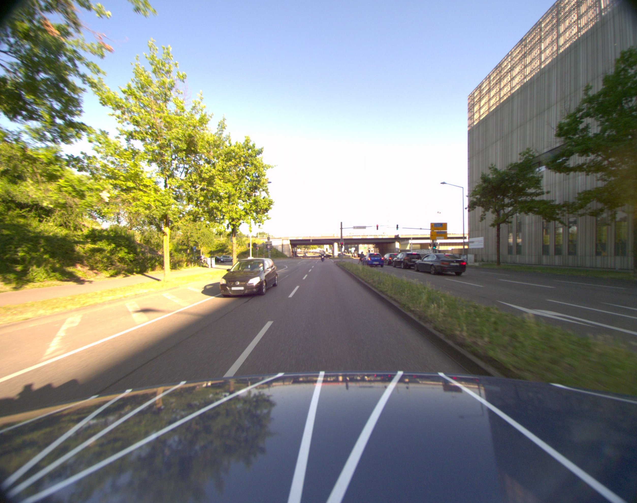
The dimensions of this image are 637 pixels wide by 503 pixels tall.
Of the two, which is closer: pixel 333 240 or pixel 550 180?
pixel 550 180

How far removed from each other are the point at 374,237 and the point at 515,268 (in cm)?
5381

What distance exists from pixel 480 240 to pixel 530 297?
32254mm

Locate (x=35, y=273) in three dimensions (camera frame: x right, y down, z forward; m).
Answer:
(-14.08, 1.09, 11.76)

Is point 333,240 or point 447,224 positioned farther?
point 333,240

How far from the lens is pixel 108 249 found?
18.1 m

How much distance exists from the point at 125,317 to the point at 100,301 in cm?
333

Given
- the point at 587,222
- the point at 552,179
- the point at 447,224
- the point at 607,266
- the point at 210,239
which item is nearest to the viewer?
the point at 607,266

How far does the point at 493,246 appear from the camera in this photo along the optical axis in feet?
106

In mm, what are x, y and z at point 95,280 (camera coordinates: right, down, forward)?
(-13821, 1802, 14565)

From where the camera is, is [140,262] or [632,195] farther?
[140,262]

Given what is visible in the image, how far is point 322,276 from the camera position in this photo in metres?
16.2

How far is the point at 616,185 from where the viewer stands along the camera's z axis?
13.3m

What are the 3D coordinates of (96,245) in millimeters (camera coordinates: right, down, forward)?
(-16681, -448, 17765)

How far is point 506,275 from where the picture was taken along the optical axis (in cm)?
1621

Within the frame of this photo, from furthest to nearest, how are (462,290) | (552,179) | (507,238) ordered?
(507,238), (552,179), (462,290)

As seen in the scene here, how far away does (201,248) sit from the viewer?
7644 centimetres

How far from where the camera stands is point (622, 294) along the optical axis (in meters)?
8.84

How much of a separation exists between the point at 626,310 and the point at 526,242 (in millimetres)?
26564

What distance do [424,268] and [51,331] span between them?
17919mm

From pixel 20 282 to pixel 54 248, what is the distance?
2.95m

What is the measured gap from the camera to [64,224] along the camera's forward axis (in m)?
17.8

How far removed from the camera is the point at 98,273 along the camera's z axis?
1578 cm
